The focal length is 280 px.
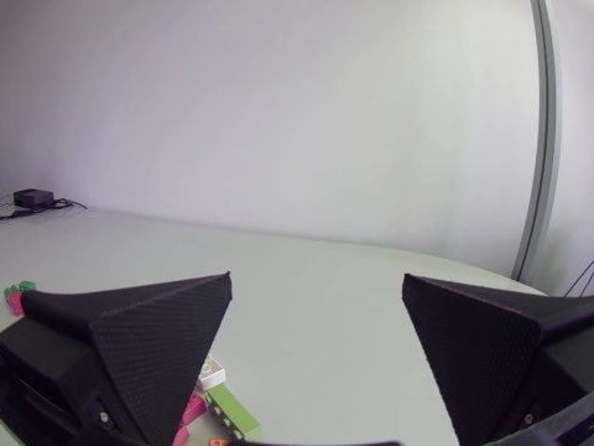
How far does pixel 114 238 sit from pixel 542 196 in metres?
1.08

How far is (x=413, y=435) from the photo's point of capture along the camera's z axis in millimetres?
201

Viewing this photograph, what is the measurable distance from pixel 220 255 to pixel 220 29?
64.7 centimetres

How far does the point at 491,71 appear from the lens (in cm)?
62.2

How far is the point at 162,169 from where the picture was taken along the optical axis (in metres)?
0.81

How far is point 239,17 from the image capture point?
65.8 cm

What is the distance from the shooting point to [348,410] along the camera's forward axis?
0.24 m

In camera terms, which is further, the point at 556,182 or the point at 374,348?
the point at 556,182

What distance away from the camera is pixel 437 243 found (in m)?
0.79

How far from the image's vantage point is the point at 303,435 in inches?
8.27

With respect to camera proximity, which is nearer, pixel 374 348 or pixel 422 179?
pixel 374 348

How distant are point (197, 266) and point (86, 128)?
768 mm

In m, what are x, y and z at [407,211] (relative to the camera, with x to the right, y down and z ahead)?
(0.319, -0.032, 0.770)

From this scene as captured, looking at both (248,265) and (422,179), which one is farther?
(422,179)

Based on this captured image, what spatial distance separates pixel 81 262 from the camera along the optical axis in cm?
47.3

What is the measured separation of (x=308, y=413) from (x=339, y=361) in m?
0.10

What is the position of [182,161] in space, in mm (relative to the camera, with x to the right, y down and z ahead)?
(-349, -180, 792)

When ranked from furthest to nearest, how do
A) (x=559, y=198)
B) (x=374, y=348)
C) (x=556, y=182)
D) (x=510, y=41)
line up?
(x=559, y=198) > (x=510, y=41) > (x=556, y=182) > (x=374, y=348)

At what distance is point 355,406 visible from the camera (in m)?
0.25

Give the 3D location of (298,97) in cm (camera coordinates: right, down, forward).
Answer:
(0.1, -34.0, 71.2)

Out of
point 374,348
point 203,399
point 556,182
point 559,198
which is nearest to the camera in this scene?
point 203,399

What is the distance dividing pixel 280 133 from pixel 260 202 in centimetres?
20.3

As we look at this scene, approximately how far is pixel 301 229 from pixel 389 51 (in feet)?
1.89
